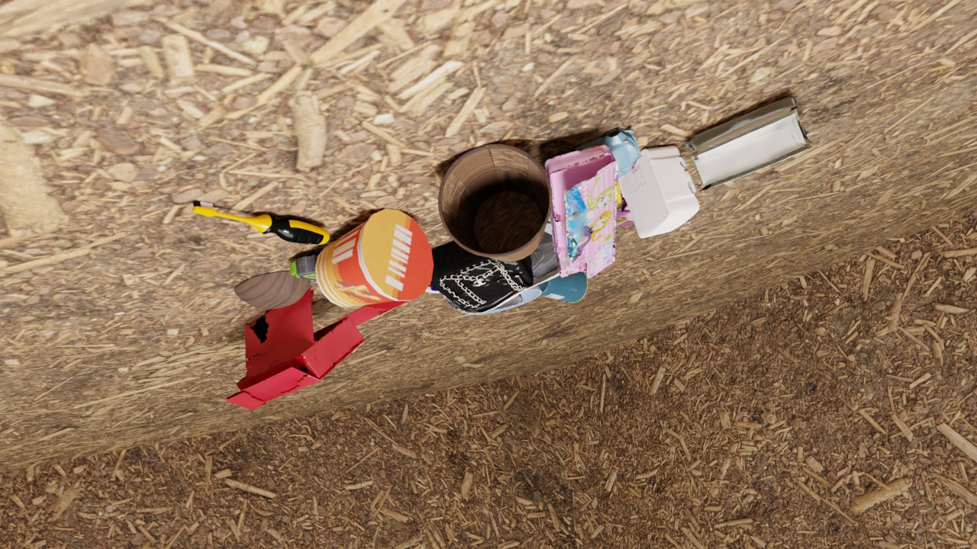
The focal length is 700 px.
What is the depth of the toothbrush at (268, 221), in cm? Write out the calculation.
Opposite edges: (192, 209), (330, 236)
Real size parallel to the image plane ≈ 16.8 cm
Size in pixels = √((330 - 192)² + (236 - 209)²) = 141 px
Depth = focal length × real size / size in pixels = 700 × 16.8 / 141 = 83.4 cm
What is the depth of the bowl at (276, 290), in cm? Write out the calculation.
Opposite edges: (236, 294), (310, 281)
Real size parallel to the image plane ≈ 11.9 cm
Size in pixels = √((310 - 236)² + (294 - 281)²) = 75 px
Depth = focal length × real size / size in pixels = 700 × 11.9 / 75 = 111.1 cm
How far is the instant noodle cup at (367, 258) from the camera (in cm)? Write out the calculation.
Opposite edges: (315, 264), (434, 264)
Real size parallel to the image plane ≈ 16.3 cm
Size in pixels = 434 - 315 = 119 px
Depth = focal length × real size / size in pixels = 700 × 16.3 / 119 = 95.9 cm
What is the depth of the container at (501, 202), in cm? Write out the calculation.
Opposite edges: (498, 143), (498, 260)
Real size parallel to the image plane ≈ 14.8 cm
Size in pixels = 260 - 143 = 117 px
Depth = focal length × real size / size in pixels = 700 × 14.8 / 117 = 88.5 cm
